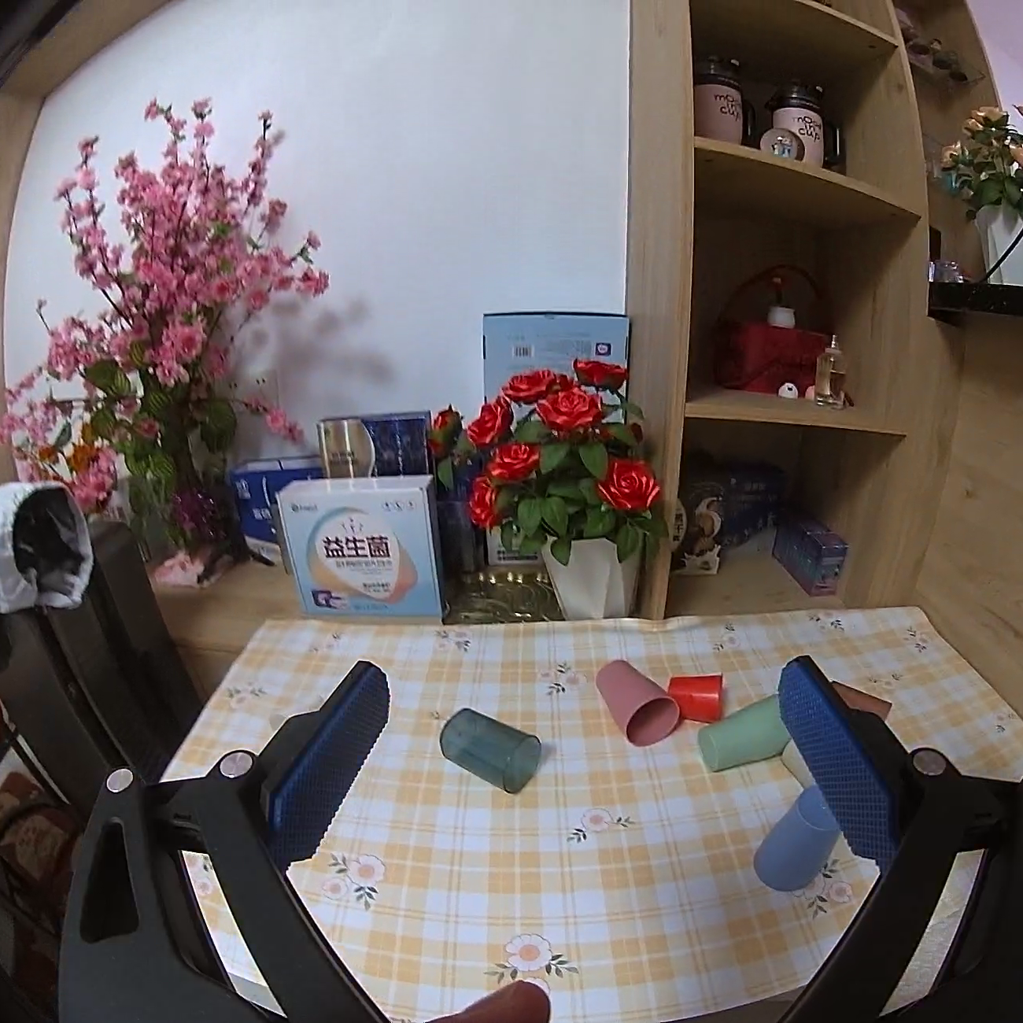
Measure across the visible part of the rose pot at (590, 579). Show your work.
Physical span: about 13.7 cm
Opposite edges: (551, 582), (637, 576)
Span in pixels = sqrt((637 - 551)^2 + (582 - 576)^2) = 86 px
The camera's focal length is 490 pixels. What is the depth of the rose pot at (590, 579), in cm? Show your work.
Distance from the camera = focal length * physical span / span in pixels = 490 * 13.7 / 86 = 78.1 cm
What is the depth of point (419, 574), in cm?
79.3
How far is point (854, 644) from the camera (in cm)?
70.9
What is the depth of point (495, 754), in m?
0.446
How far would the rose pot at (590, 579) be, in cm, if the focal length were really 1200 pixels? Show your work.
Distance from the camera = focal length * physical span / span in pixels = 1200 * 13.7 / 86 = 191.2 cm
